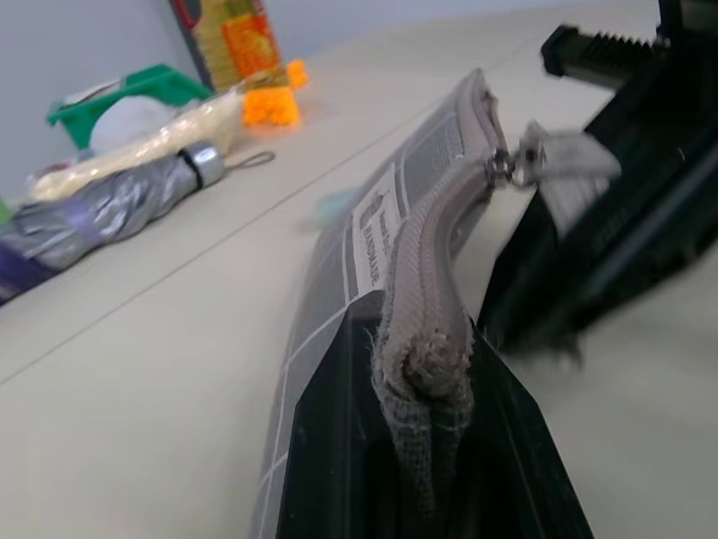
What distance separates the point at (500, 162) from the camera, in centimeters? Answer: approx. 10.0 centimeters
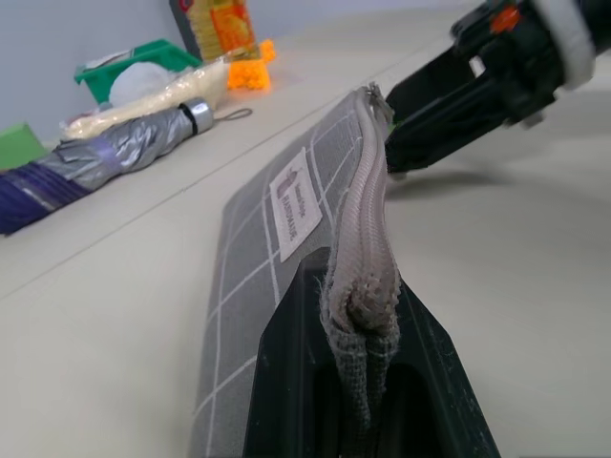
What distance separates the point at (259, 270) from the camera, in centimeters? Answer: approx. 14.6 centimeters
